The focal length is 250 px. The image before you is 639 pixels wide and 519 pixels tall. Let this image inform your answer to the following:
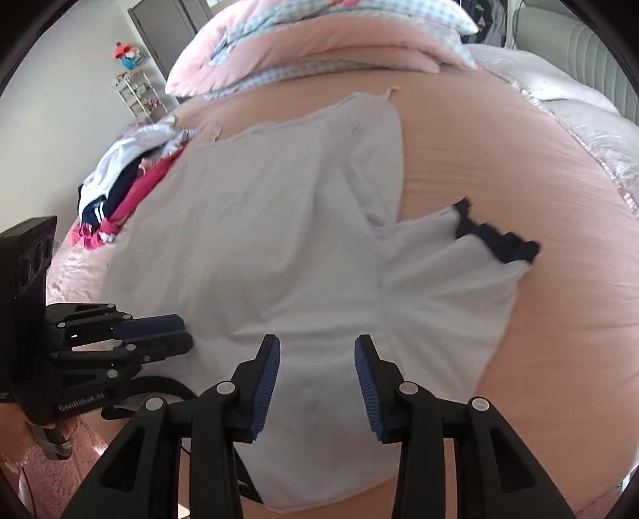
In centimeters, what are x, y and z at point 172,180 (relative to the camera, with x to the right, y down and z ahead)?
(-25.1, -16.6, 34.4)

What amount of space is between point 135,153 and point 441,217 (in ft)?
1.952

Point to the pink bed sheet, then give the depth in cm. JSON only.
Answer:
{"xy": [499, 131], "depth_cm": 23.4}

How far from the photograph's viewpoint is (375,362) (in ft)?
0.308

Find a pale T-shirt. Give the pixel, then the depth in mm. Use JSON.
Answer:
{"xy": [280, 223], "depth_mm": 218}

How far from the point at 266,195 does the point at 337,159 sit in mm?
90

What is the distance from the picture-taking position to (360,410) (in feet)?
0.404

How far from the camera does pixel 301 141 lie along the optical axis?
298 millimetres

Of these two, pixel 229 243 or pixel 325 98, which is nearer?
pixel 229 243

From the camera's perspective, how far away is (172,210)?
0.969ft

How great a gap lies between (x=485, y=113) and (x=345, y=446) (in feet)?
1.545

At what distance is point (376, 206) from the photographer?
0.203 m

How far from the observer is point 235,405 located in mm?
71

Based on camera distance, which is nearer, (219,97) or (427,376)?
(427,376)

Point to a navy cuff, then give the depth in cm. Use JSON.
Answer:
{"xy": [495, 238], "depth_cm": 15.7}

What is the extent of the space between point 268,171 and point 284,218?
9.7cm

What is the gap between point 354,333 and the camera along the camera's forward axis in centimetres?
14.7

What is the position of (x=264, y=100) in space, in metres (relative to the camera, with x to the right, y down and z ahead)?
(-0.138, -0.447, 0.493)

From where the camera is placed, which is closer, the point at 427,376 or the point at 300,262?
the point at 427,376

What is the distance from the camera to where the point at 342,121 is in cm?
30.2
